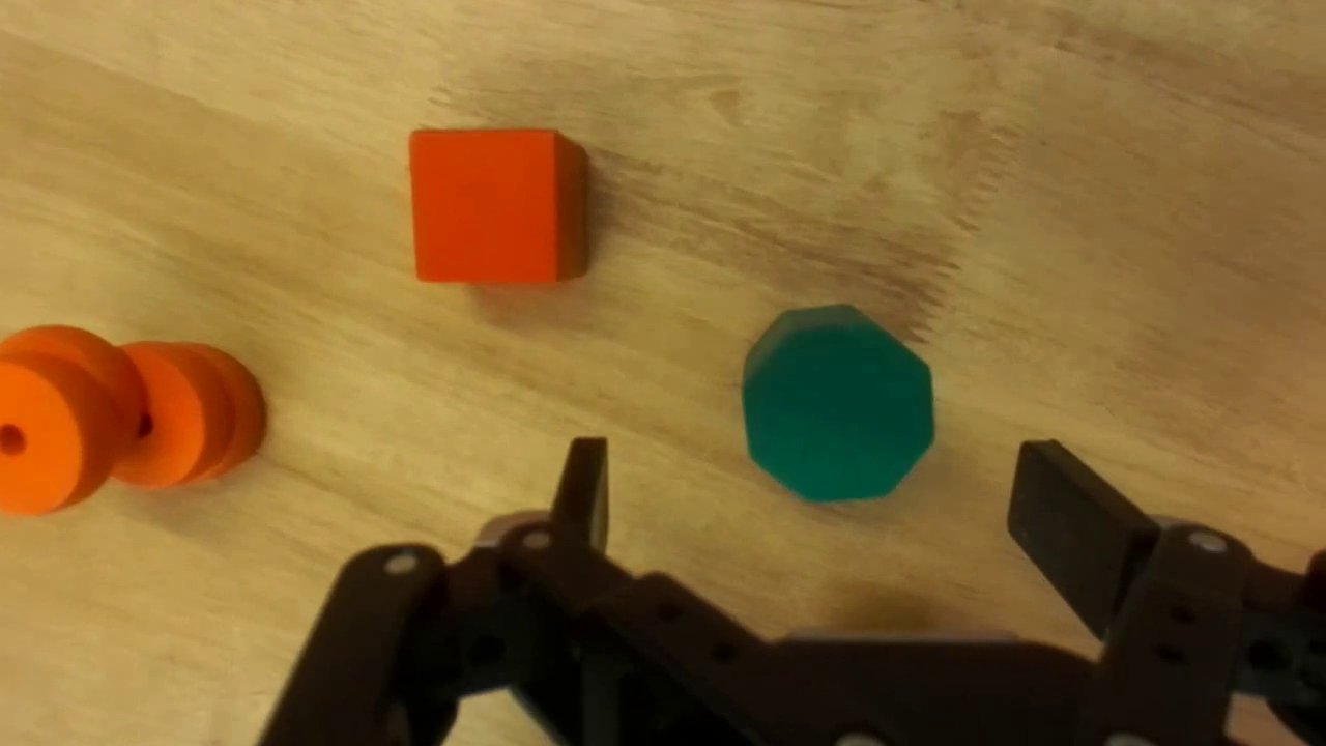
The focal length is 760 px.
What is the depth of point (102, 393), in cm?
17.4
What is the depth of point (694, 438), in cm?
19.6
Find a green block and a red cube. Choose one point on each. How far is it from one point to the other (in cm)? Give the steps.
Green block: at (842, 408), depth: about 15.1 cm
Red cube: at (485, 207), depth: about 16.1 cm
Gap in the image plane: about 8.5 cm
Depth gap = 16.1 - 15.1 = 1.0 cm
Straight-line distance = sqrt(gap in the image plane^2 + depth gap^2) = sqrt(8.5^2 + 1.0^2) = 8.6 cm
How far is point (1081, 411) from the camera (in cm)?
18.5
